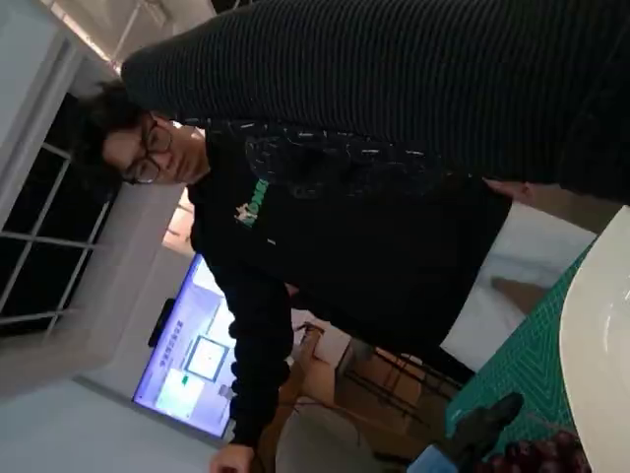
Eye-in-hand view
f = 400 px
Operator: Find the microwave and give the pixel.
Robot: not visible
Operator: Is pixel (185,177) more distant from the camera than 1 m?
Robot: no
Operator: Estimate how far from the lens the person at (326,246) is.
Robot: 0.69 m
